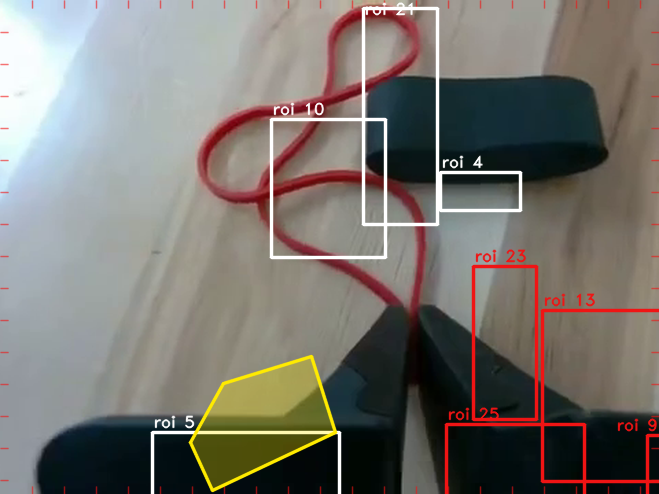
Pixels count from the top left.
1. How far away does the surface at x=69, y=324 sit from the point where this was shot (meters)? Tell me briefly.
0.118 metres, roughly.
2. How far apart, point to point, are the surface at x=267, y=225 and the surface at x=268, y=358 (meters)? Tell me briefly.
Roughly 0.034 metres.
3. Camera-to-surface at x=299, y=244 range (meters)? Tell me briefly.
Approximately 0.116 metres.
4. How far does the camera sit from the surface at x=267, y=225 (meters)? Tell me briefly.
0.119 metres.
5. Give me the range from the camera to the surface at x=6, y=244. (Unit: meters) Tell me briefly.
Close to 0.126 metres.
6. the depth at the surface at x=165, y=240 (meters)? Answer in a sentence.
It's about 0.121 metres away.
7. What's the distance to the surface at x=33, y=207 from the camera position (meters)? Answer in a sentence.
The surface at x=33, y=207 sits about 0.128 metres away.
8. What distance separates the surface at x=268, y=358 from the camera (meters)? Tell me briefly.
Roughly 0.111 metres from the viewpoint.
